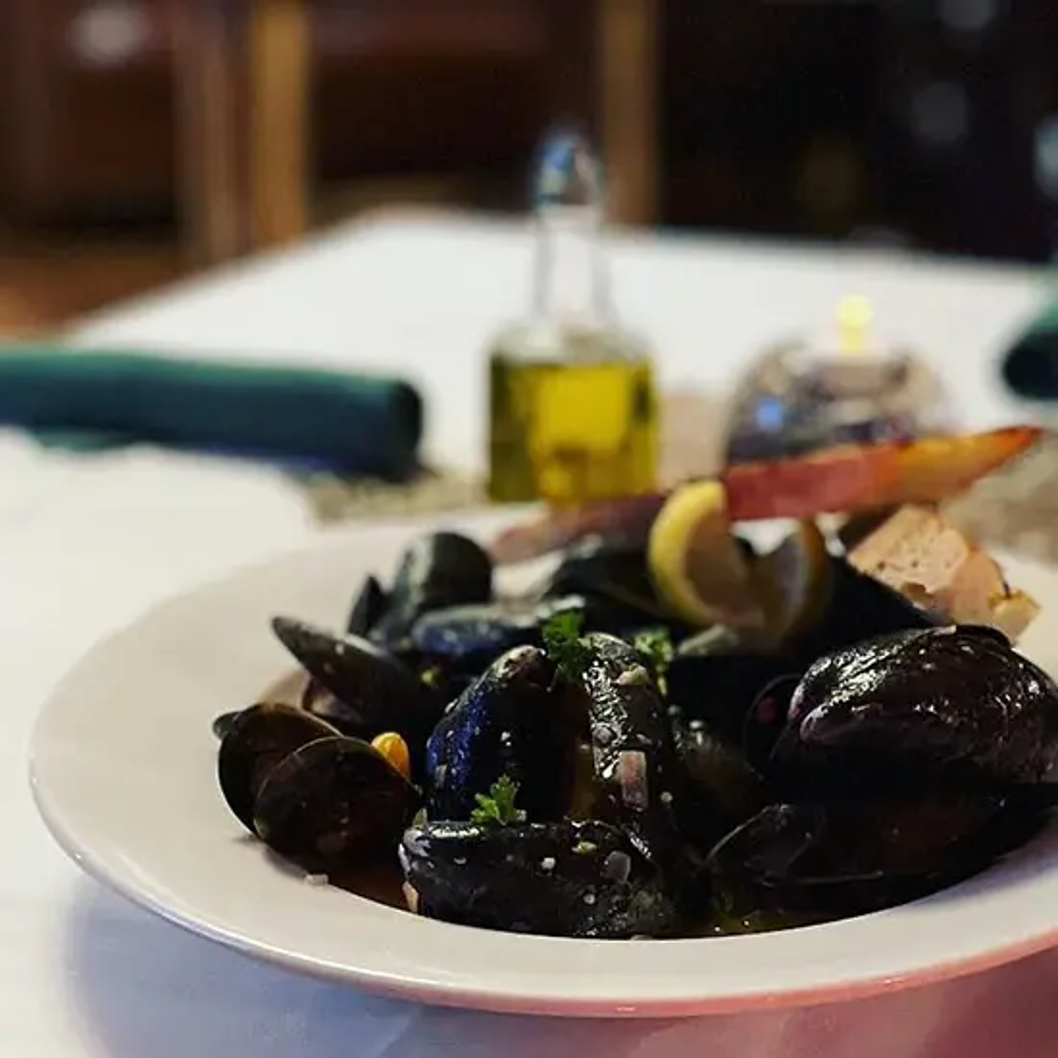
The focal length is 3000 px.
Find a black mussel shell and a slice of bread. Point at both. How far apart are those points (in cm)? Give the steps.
Black mussel shell: pixel (860, 855), depth ≈ 58.6 cm
Slice of bread: pixel (941, 570), depth ≈ 66.5 cm
Difference across the image ≈ 6.1 cm
Depth difference = 66.5 - 58.6 = 7.9 cm
Distance = √(difference across the image² + depth difference²) = √(6.1² + 7.9²) = 10.0 cm
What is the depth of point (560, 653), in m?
0.629
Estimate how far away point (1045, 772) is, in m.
0.596
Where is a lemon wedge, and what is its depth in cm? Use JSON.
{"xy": [703, 560], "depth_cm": 72.3}
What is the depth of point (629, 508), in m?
0.750
